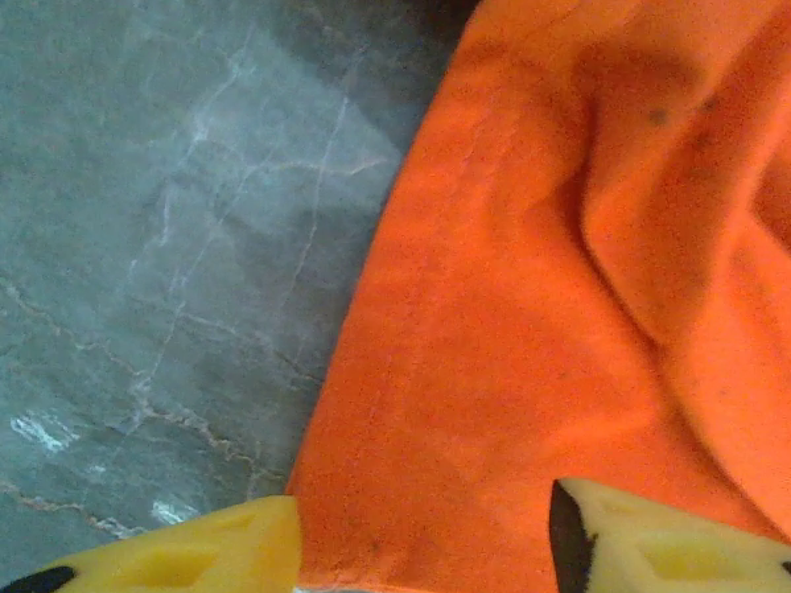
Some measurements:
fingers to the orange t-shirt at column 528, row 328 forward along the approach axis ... 4 centimetres
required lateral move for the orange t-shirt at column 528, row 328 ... right
